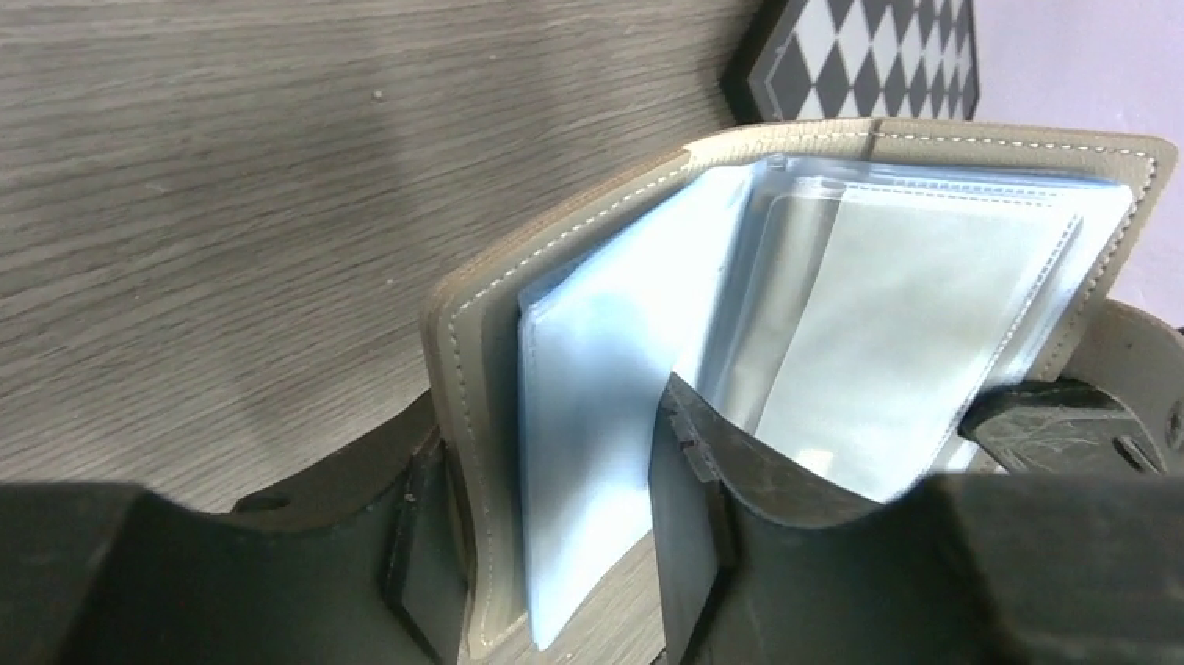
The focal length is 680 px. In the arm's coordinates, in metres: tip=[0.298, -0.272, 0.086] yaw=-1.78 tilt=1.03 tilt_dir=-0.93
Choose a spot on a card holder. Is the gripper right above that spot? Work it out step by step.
Card holder: pixel (880, 307)
Going straight down, the gripper lands at: (375, 325)
Offset right in the image: about 0.039 m
Offset up in the image: about 0.015 m
Image right, in the arm's axes = (cos(yaw), sin(yaw)) = (cos(-1.78), sin(-1.78)) = (-0.208, -0.978)
Image up, in the arm's axes = (-sin(yaw), cos(yaw)) = (0.978, -0.208)
Move = offset right * image right + offset up * image up = 0.039 * (-0.208, -0.978) + 0.015 * (0.978, -0.208) = (0.007, -0.041) m
New position = tip + move = (0.298, -0.272) + (0.007, -0.041) = (0.305, -0.313) m
Length of the move = sqrt(0.007^2 + (-0.041)^2) = 0.042 m
Lined up (within 0.02 m)? 0.042 >= 0.02, so no
